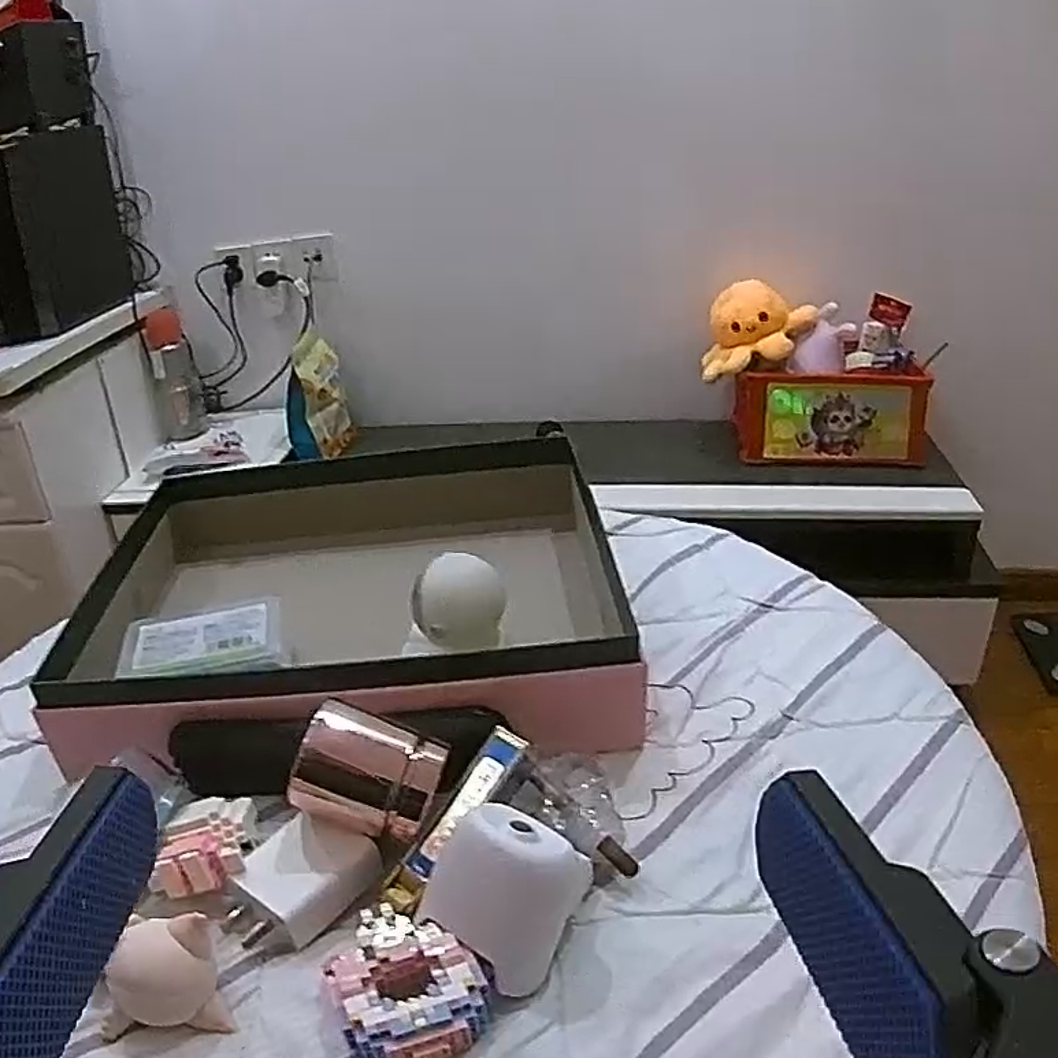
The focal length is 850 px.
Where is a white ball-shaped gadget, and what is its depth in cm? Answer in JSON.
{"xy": [461, 597], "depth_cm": 37.6}
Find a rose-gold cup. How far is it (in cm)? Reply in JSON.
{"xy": [366, 768], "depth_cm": 30.2}
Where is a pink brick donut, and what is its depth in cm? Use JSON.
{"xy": [414, 994], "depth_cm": 25.1}
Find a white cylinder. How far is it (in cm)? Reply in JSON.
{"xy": [509, 884], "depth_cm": 26.0}
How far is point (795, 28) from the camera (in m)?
1.142
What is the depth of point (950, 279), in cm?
128.5
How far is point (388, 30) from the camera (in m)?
1.283
